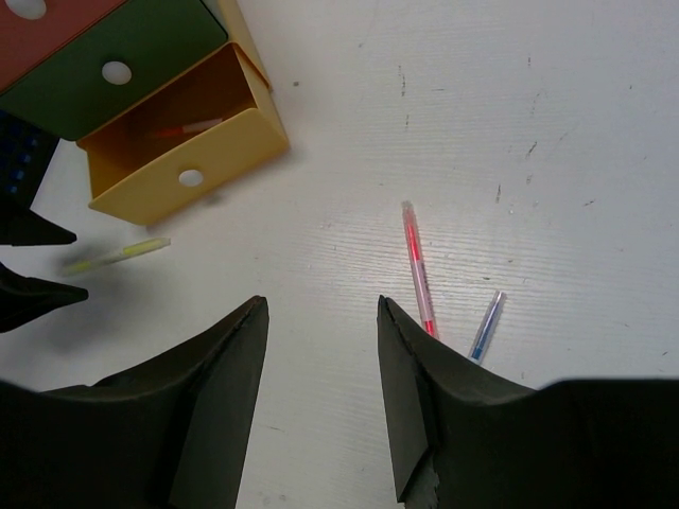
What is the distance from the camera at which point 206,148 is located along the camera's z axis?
0.361 m

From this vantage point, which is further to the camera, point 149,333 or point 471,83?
point 149,333

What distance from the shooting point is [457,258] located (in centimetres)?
32.5

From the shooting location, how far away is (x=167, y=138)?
1.481 feet

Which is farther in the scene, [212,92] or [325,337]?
[212,92]

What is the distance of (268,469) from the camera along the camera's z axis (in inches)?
13.25

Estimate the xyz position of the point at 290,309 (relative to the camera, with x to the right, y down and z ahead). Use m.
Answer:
(-0.043, 0.042, 0.363)

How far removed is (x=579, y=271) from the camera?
0.294 metres

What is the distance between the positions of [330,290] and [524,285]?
0.500ft

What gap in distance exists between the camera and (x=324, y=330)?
13.70 inches

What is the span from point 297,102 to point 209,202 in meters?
0.133

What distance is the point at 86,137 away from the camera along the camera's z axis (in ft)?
1.333

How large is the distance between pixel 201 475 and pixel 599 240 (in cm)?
30.9

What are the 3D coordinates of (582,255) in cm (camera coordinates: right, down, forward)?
(17.5, -0.4, 29.6)

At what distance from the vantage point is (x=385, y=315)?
129 mm

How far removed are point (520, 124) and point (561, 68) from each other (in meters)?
0.057

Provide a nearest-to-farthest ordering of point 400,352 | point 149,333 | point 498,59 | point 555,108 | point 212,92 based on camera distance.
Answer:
point 400,352
point 555,108
point 498,59
point 149,333
point 212,92
